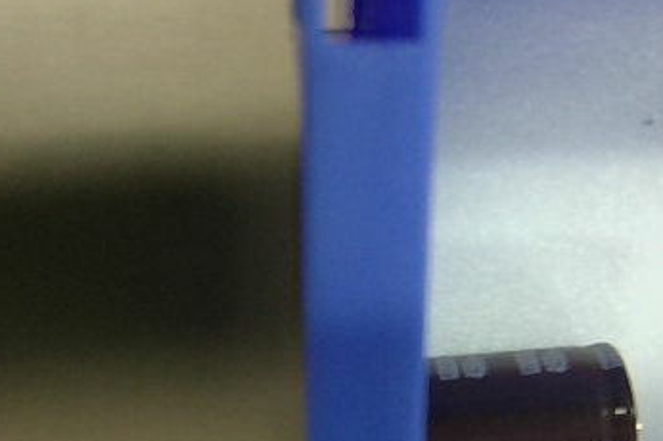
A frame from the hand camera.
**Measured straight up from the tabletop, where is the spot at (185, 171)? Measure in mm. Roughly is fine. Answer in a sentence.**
Its height is 0 millimeters.

